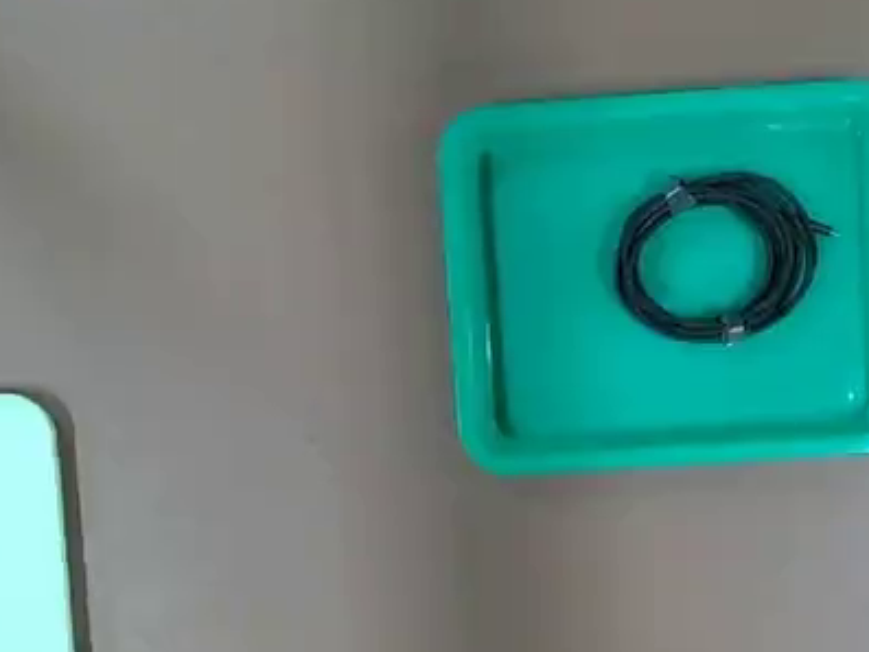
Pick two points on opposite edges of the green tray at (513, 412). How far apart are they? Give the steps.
Physical size ≈ 27.0 cm
Opposite edges: (671, 90), (696, 465)
Size in pixels = √((696 - 671)² + (465 - 90)²) = 376 px
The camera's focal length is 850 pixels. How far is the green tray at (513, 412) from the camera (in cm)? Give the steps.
Distance = focal length × physical size / size in pixels = 850 × 27.0 / 376 = 61.0 cm
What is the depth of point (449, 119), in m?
0.627
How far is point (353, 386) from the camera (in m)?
0.645
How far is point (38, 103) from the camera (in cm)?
63.7
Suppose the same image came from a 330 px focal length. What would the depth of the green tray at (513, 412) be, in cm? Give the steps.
Distance = focal length × physical size / size in pixels = 330 × 27.0 / 376 = 23.7 cm
